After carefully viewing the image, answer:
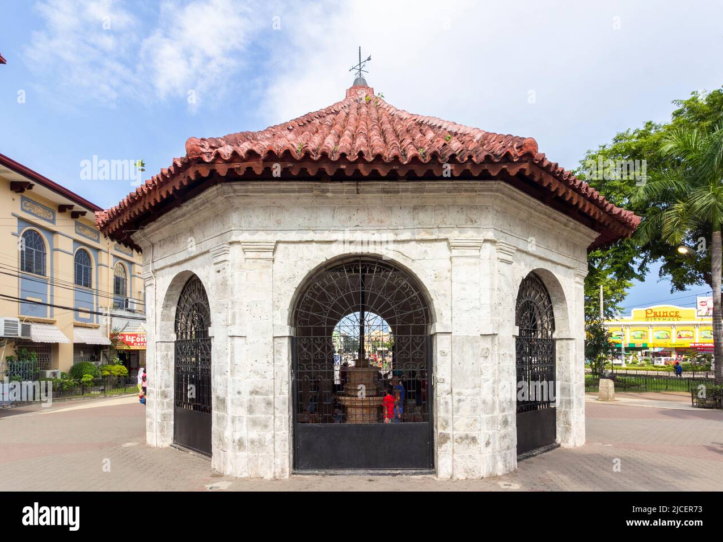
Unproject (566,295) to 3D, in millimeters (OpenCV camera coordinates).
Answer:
(3836, 462, 10228)

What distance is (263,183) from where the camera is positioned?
25.4ft

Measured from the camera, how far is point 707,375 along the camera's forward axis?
104 feet

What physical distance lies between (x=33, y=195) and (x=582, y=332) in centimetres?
2471

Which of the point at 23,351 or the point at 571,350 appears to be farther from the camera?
the point at 23,351

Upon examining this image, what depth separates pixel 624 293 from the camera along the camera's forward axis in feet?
107

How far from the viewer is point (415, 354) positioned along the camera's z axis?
8.93 metres

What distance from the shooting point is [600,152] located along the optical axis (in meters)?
26.6

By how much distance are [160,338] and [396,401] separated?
4580 mm

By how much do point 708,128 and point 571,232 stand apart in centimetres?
1666

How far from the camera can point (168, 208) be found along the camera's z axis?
916 cm

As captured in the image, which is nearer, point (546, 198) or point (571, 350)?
point (546, 198)

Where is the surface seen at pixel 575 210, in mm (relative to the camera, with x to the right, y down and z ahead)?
(3740, -1067, 9549)

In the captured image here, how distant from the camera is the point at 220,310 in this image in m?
8.31

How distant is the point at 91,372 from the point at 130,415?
41.3 ft

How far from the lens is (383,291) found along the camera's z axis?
8.59m

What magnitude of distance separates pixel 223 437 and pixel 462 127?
22.2 feet

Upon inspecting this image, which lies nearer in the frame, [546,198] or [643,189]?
[546,198]

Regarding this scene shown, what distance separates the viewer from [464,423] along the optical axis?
7795 millimetres

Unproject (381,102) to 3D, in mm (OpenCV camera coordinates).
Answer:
(444, -3759, 12210)

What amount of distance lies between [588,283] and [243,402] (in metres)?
22.4
